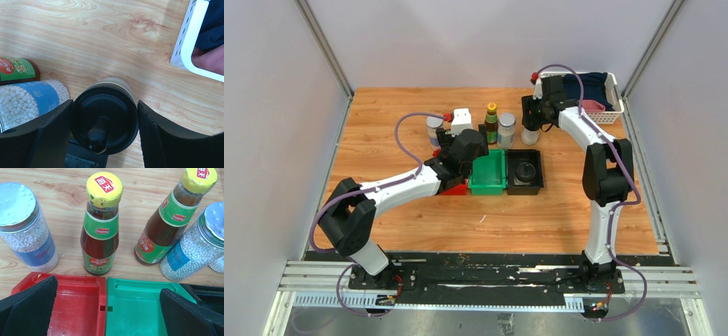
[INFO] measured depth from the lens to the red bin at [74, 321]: 295 mm
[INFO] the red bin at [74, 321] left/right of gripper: left
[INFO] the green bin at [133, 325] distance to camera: 300 mm
